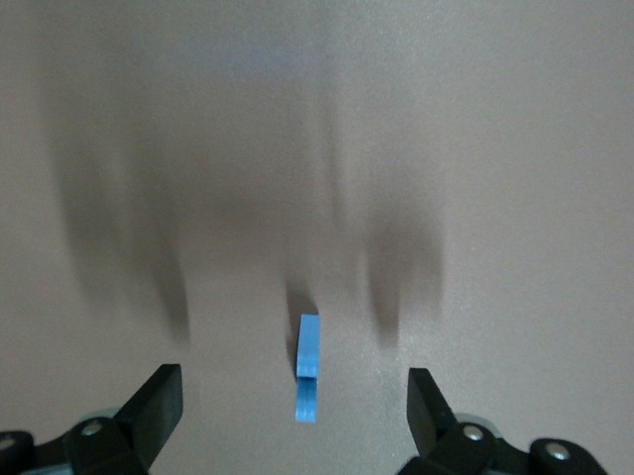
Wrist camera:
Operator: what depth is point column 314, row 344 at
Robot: Approximately 152 mm
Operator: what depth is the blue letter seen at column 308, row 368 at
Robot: Approximately 144 mm
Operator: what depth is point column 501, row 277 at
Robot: Approximately 162 mm
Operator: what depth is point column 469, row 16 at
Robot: Approximately 142 mm
